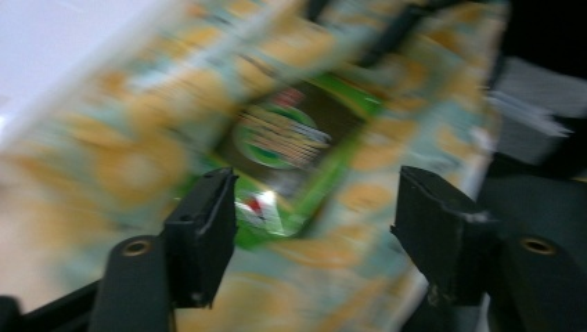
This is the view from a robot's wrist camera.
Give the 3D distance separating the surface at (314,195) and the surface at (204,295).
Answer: Approximately 0.121 metres
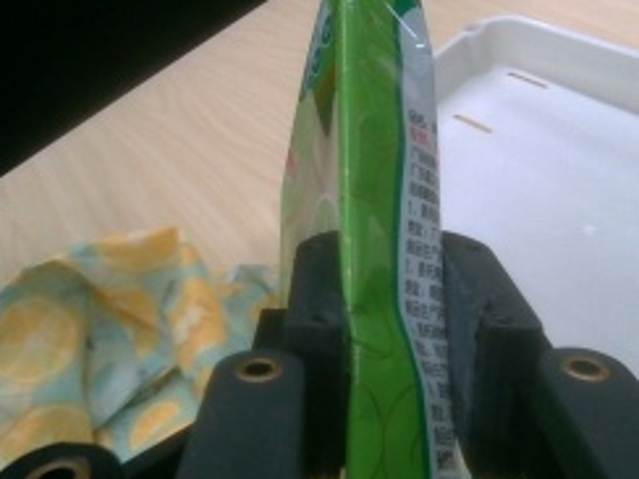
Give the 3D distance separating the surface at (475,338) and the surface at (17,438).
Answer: Approximately 0.288 metres
